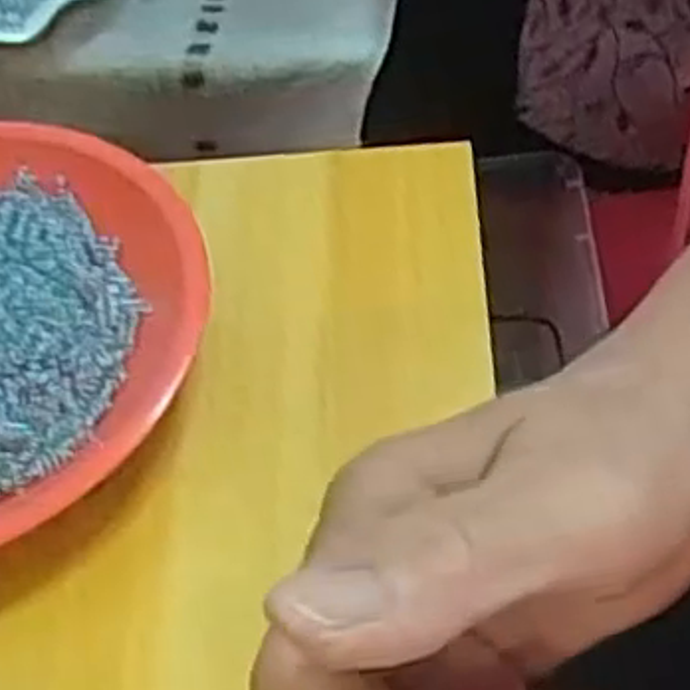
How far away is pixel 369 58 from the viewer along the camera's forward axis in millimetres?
570

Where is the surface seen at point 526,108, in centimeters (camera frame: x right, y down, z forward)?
(10.5, -13.5, 68.8)

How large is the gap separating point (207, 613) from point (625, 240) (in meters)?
0.481

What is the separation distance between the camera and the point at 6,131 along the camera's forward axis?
46.1 cm

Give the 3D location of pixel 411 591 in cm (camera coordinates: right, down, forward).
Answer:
(1.1, 4.0, 18.6)

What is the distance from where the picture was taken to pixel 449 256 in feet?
1.505

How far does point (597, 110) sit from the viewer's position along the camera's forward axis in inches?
26.58

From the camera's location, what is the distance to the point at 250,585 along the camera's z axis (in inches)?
14.24

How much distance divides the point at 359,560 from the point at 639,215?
23.54 inches

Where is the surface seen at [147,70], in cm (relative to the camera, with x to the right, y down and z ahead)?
(-9.3, -13.0, 57.9)

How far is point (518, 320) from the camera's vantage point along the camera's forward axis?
750mm

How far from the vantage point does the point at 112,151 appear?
1.478 ft

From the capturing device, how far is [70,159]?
0.450 m

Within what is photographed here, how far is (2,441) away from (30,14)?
274 millimetres

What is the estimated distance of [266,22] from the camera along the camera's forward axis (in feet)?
1.926
